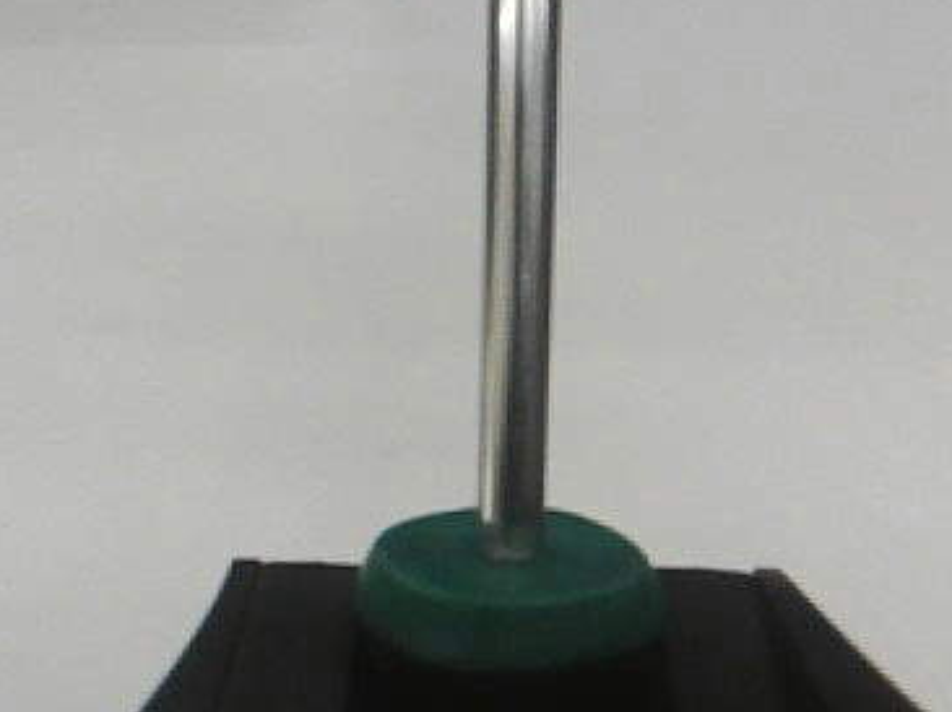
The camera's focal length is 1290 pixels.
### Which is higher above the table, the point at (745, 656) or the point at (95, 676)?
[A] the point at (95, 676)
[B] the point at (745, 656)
B

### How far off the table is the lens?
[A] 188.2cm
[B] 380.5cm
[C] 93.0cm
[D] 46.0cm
D

